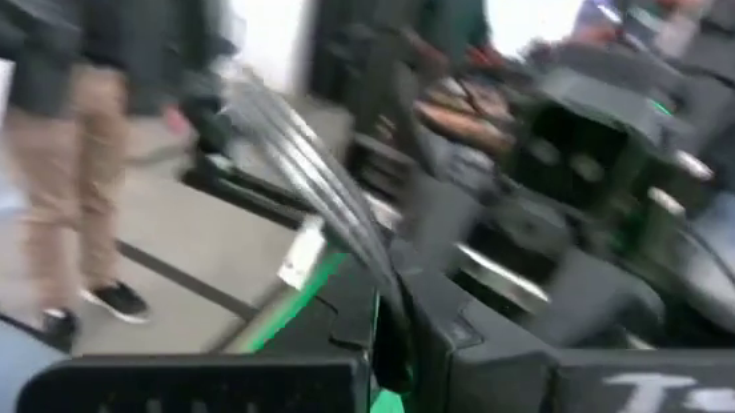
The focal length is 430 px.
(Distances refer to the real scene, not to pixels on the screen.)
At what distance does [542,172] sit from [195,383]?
0.160 m

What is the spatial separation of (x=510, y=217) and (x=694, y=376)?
5.47 inches

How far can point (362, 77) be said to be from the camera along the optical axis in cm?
50.0

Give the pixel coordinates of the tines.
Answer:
[282, 135]

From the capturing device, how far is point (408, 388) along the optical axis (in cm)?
8.2

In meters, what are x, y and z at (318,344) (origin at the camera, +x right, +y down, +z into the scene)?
(-0.007, 0.019, 0.061)

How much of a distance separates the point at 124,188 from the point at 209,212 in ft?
1.547

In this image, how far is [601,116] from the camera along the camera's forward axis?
6.24 inches

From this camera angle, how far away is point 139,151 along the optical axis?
2.580m

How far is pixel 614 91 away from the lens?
0.158m

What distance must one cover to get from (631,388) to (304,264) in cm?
49.6

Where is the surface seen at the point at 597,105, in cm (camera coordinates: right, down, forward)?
(8.2, -3.6, 15.9)

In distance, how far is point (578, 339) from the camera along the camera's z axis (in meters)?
0.147

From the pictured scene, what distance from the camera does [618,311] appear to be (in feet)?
0.481

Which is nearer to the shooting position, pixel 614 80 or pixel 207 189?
pixel 614 80

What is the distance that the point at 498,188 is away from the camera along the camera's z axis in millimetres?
177

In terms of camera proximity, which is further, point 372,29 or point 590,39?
point 372,29

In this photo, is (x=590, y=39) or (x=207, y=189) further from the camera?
(x=207, y=189)
